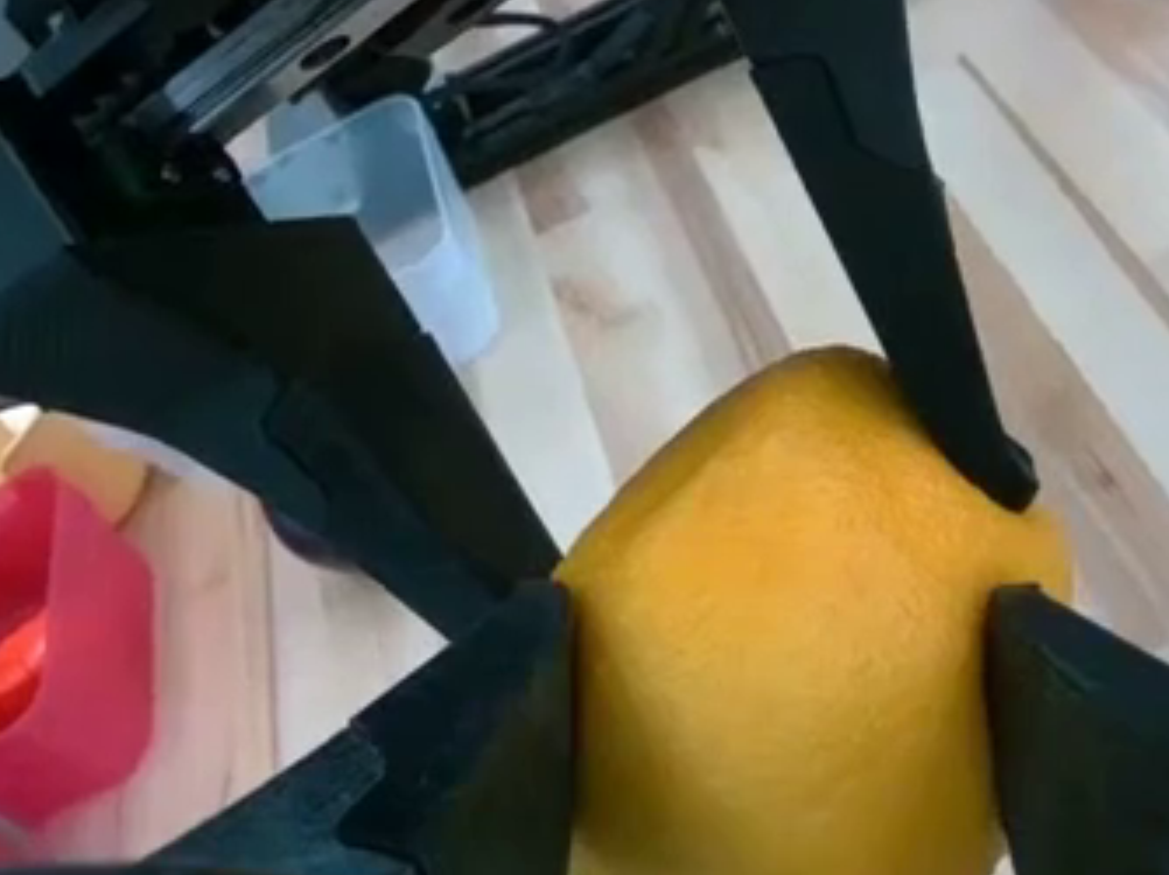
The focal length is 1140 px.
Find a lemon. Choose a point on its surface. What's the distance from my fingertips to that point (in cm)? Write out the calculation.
Where the fingertips would meet: at (781, 644), depth ≈ 11.0 cm
Lemon: at (792, 558), depth ≈ 9.8 cm
Ahead = object depth - fingertip depth = 9.8 - 11.0 = -1.2 cm
Right of the fingertips ≈ 0.0 cm
Down from the fingertips ≈ -0.9 cm
Straight-line distance = √(ahead² + right² + down²) = √((-1.2)² + 0.0² + (-0.9)²) = 1.5 cm
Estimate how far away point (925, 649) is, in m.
0.10
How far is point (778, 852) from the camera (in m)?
0.09
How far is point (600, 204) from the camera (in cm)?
55.1
